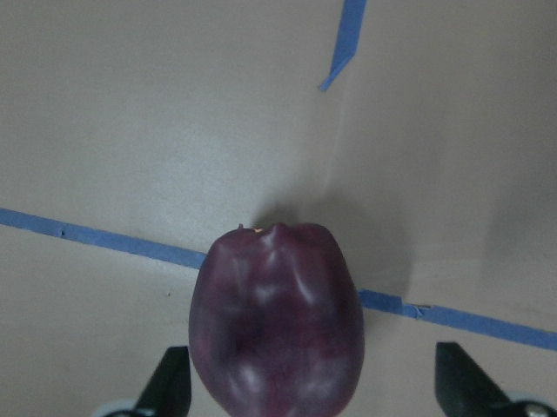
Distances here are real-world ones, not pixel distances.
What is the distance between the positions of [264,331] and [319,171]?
83 mm

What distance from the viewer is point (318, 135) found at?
196mm

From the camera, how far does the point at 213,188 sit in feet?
0.69

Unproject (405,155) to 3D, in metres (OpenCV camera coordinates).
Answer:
(0.059, -0.025, 0.192)

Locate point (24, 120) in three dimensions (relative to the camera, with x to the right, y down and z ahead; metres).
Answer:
(-0.139, -0.048, 0.219)

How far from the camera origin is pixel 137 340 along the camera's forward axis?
0.781 feet

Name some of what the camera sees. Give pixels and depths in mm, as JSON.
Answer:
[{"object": "apple", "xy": [276, 327], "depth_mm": 156}]

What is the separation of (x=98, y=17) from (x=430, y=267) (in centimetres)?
20.7

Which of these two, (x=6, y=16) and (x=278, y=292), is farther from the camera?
(x=6, y=16)

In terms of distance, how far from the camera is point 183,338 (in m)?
0.23

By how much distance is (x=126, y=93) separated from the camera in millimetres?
207

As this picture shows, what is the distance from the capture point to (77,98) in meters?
0.21

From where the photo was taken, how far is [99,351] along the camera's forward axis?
0.24 meters

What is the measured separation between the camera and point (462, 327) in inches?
8.07

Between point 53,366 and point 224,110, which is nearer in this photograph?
point 224,110

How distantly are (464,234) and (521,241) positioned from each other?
26mm

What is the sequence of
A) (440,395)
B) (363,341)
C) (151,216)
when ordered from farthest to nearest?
1. (151,216)
2. (363,341)
3. (440,395)

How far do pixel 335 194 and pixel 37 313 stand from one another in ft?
0.64
